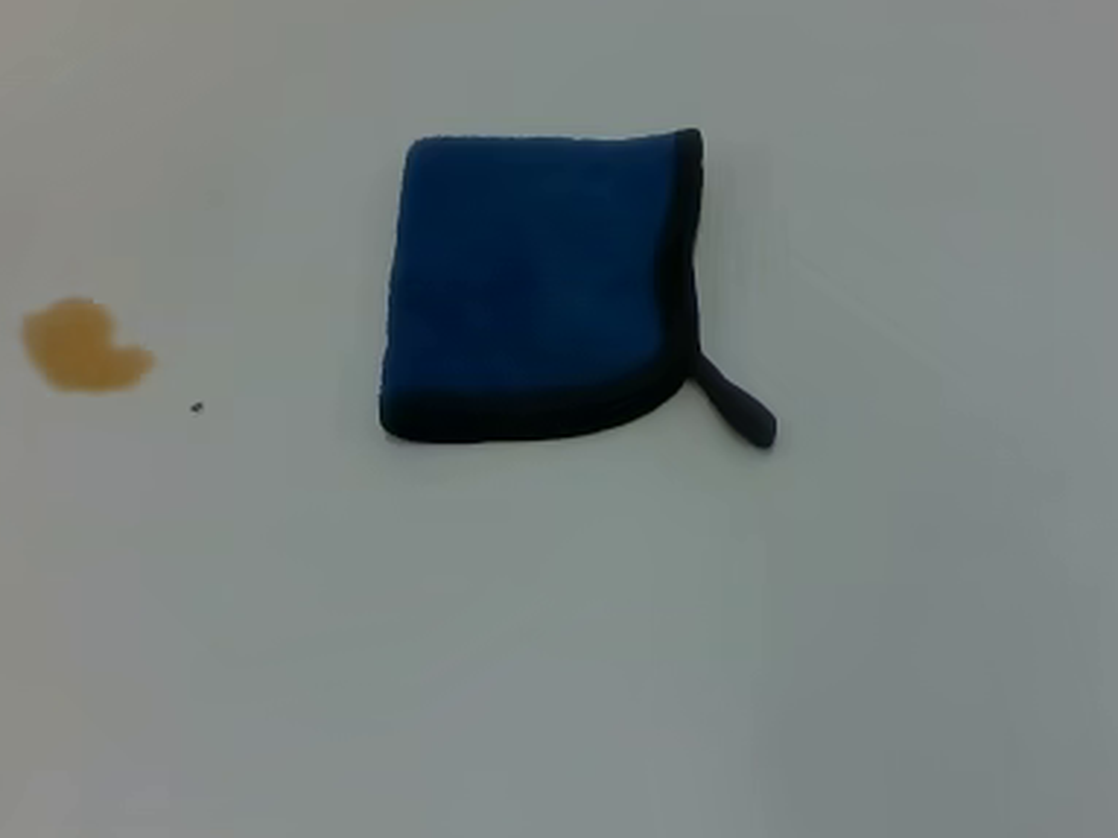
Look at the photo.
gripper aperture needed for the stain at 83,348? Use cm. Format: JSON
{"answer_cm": 3.3}
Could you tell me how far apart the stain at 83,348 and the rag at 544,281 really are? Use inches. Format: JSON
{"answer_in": 6.4}
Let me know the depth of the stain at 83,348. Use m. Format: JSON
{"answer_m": 0.618}
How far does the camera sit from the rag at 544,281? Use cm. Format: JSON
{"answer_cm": 60.2}
